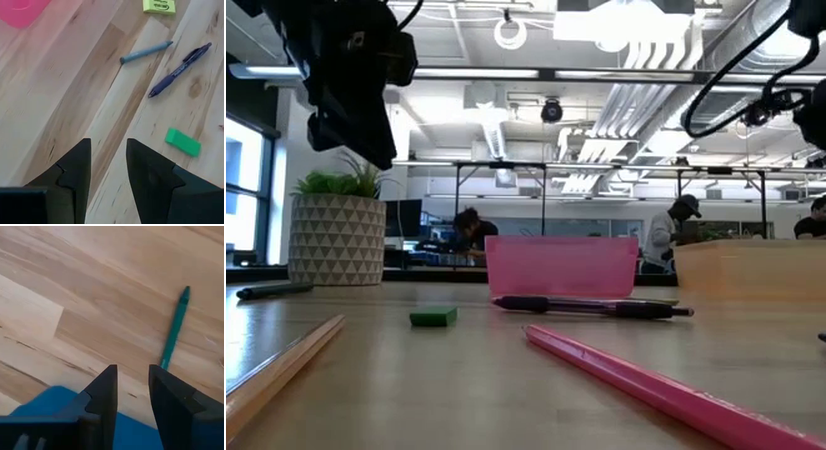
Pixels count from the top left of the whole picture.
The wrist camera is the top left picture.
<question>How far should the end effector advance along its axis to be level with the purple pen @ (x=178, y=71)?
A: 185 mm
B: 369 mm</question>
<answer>A: 185 mm</answer>
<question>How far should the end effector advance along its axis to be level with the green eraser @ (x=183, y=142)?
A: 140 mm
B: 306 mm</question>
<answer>A: 140 mm</answer>
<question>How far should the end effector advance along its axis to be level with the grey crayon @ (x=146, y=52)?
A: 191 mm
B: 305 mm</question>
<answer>A: 191 mm</answer>
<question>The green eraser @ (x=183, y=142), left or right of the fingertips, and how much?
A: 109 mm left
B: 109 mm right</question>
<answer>B: 109 mm right</answer>
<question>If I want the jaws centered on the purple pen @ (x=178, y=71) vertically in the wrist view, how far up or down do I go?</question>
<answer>16 mm up</answer>
